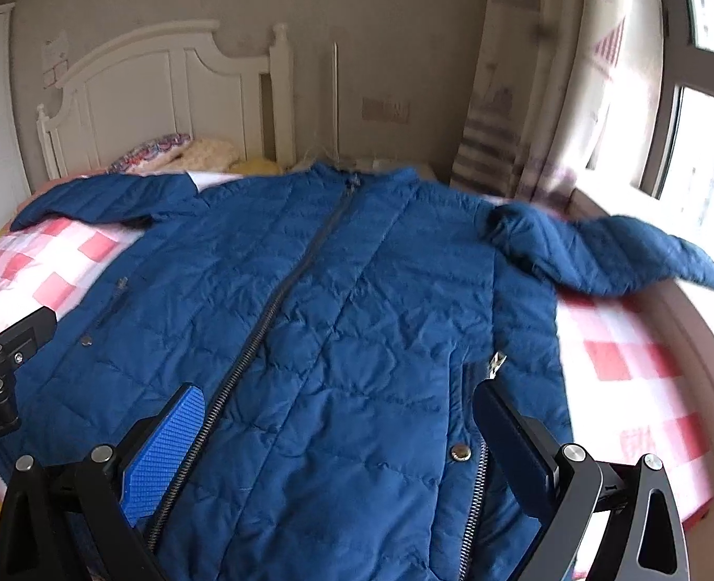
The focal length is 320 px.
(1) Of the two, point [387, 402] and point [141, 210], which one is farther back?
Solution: point [141, 210]
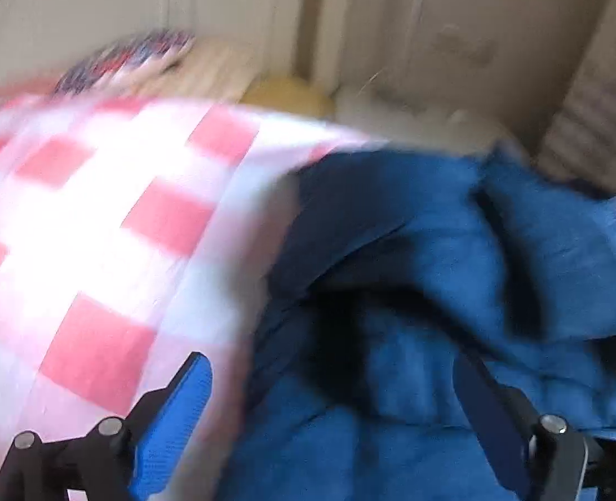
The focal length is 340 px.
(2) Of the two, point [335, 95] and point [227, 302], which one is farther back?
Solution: point [335, 95]
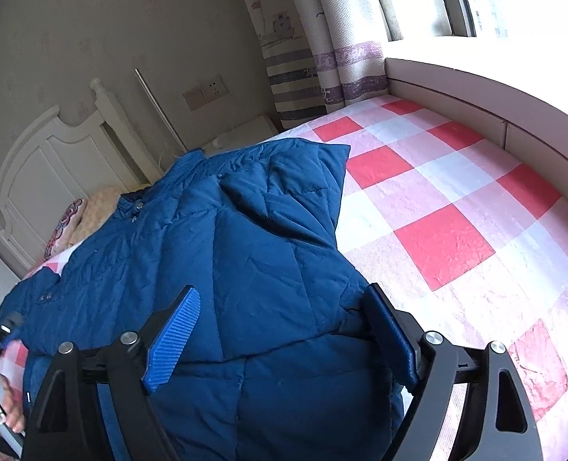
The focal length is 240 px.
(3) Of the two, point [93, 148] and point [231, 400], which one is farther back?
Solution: point [93, 148]
